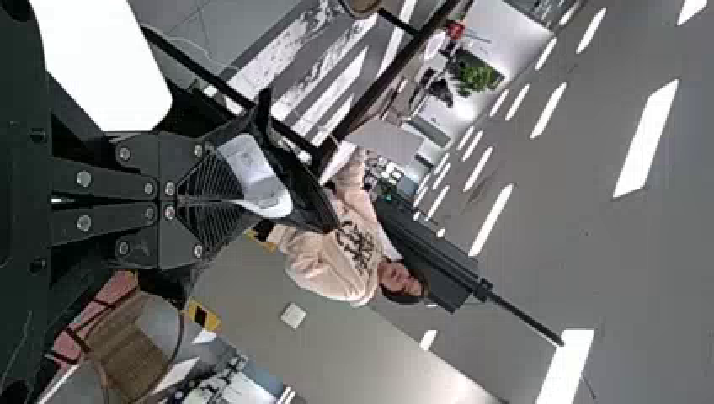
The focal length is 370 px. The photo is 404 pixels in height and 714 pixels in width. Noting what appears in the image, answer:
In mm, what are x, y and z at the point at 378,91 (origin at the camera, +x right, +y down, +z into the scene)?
(82, -437, 1458)

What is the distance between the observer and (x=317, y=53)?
3226 mm

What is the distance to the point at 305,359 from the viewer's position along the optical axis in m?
2.207

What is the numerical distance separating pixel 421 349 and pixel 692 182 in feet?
6.614

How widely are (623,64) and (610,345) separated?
3.999 metres

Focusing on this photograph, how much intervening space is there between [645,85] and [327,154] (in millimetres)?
3990

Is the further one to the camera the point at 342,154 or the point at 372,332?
the point at 372,332

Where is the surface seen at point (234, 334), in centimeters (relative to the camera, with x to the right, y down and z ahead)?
(-73.7, 80.5, 218.5)

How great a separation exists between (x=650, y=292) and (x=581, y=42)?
6.504m

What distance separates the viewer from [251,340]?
2.187 meters

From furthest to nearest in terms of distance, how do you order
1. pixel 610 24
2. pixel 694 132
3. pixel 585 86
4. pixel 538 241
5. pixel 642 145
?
1. pixel 610 24
2. pixel 585 86
3. pixel 538 241
4. pixel 642 145
5. pixel 694 132

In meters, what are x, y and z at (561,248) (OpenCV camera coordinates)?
(1.740, 0.407, 3.088)

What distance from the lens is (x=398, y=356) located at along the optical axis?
2.328 meters

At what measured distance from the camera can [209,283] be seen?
7.449ft

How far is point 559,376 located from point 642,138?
2156 mm

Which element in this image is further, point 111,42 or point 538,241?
point 538,241

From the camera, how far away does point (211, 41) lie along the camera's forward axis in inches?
74.57

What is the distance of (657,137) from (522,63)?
782.6cm

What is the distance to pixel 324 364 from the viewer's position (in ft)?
7.276

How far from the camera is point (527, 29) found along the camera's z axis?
9.491m

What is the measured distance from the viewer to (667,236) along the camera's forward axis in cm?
216.4

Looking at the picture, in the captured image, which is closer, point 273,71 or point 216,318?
point 216,318

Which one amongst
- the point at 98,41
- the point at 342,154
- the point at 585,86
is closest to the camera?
the point at 98,41
